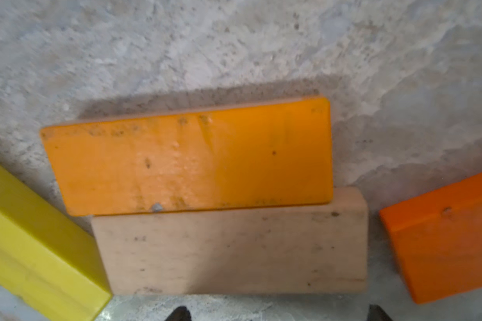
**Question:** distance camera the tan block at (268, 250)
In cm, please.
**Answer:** 8.4 centimetres

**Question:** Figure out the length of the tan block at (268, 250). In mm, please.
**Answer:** 89 millimetres

